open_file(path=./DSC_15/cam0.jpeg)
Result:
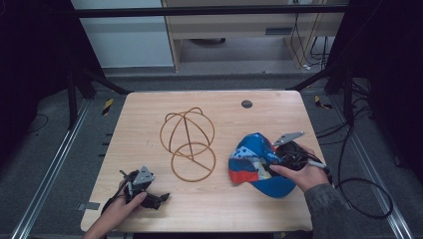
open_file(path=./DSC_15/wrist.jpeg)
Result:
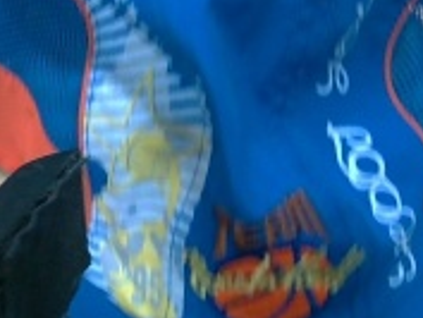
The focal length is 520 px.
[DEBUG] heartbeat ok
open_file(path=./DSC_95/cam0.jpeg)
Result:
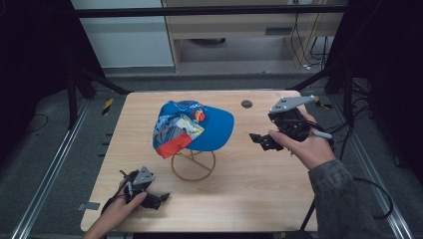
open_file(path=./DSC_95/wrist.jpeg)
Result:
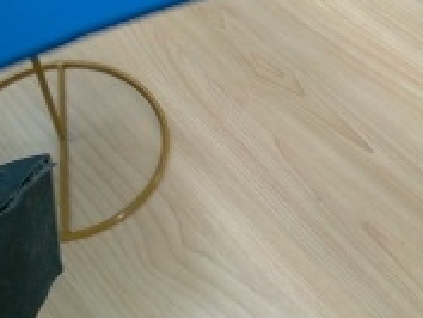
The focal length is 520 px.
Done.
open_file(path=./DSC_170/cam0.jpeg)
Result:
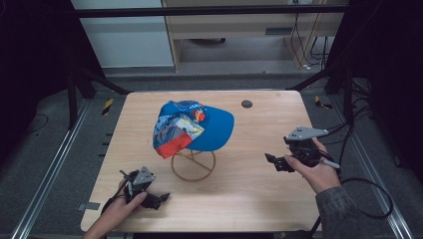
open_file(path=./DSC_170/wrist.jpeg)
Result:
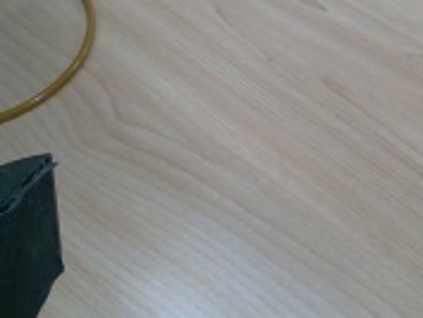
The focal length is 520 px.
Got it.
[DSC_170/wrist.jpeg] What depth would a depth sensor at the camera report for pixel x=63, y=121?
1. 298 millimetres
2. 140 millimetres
1. 298 millimetres
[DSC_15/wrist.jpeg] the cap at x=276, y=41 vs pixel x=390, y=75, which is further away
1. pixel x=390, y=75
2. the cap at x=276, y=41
1. pixel x=390, y=75
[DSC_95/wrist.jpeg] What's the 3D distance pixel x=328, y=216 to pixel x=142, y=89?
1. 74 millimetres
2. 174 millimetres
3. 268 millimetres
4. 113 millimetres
2. 174 millimetres
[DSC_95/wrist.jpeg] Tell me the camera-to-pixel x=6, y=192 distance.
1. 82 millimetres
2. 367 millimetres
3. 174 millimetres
1. 82 millimetres
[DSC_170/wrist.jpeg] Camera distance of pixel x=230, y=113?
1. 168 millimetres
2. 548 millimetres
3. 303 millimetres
3. 303 millimetres
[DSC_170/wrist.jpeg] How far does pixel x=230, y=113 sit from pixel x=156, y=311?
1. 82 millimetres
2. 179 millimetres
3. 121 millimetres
3. 121 millimetres
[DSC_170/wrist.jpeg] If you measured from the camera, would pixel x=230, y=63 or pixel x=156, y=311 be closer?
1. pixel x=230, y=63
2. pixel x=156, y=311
2. pixel x=156, y=311
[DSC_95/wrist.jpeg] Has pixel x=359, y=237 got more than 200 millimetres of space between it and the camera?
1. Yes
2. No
1. Yes
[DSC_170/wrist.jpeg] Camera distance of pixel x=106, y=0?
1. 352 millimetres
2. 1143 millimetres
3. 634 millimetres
1. 352 millimetres
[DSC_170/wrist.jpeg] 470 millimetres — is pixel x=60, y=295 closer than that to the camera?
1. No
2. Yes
2. Yes
